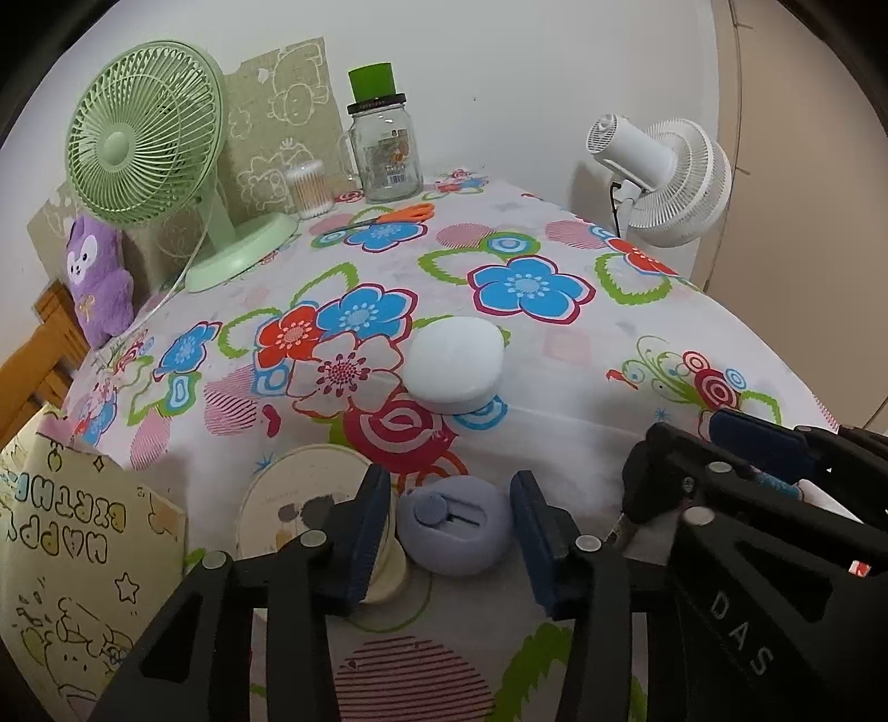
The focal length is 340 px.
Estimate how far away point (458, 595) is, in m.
0.105
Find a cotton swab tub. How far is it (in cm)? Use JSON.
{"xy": [307, 189], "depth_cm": 37.6}
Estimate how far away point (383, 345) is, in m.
0.197
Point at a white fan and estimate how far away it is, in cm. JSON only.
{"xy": [666, 173], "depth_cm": 42.8}
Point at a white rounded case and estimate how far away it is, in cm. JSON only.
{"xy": [455, 364], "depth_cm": 15.3}
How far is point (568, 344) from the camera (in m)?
0.176
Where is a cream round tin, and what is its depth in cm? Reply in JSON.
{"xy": [303, 509], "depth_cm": 12.2}
